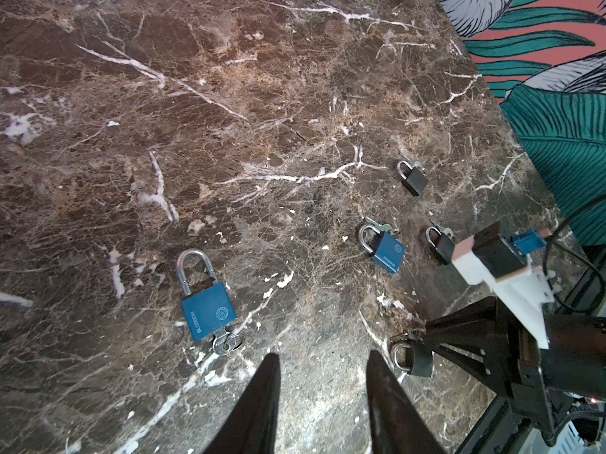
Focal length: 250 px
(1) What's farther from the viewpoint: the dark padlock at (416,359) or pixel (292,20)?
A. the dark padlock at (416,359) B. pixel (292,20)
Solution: B
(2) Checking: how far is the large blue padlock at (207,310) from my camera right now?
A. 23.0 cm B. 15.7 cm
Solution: A
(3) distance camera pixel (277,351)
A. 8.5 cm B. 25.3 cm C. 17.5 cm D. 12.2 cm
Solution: B
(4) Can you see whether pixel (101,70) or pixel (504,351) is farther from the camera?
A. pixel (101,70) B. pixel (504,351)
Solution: A
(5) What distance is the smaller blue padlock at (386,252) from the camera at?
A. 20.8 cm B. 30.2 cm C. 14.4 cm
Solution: B
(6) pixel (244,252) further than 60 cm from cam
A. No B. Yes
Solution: A
